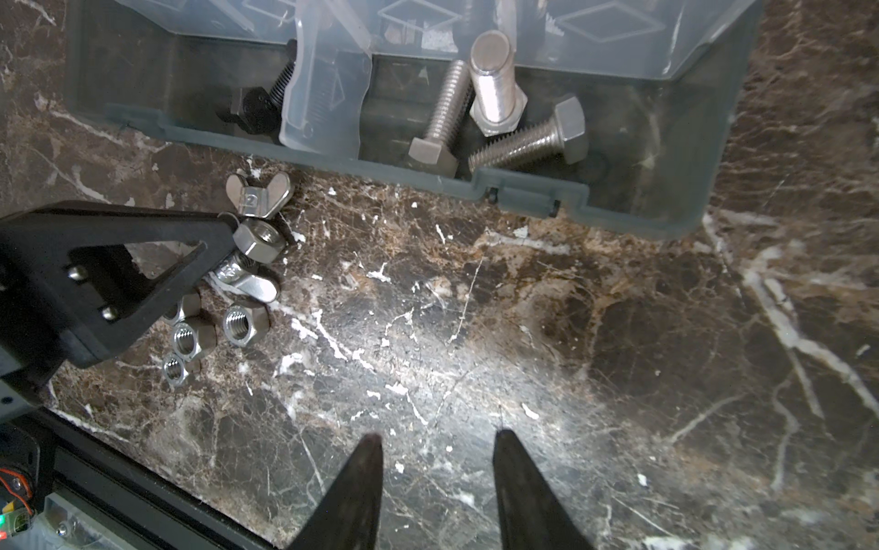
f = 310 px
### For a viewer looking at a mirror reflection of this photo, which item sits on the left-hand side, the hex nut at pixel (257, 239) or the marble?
The marble

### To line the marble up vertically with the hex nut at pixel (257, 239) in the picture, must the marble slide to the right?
No

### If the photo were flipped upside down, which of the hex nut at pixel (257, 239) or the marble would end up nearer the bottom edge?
The hex nut

